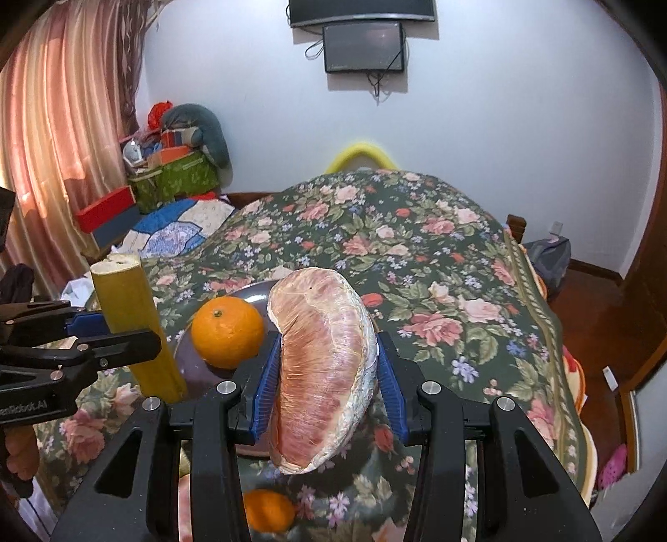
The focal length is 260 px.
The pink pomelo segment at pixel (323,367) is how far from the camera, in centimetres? The pink pomelo segment at pixel (323,367) sits about 10.1 cm away.
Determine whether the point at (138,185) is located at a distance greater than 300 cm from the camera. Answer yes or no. no
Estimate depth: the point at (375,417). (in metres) Approximately 0.171 m.
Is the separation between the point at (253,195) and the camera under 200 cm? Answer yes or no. yes
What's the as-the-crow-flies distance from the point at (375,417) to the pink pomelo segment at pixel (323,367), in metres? I'd say 0.106 m.
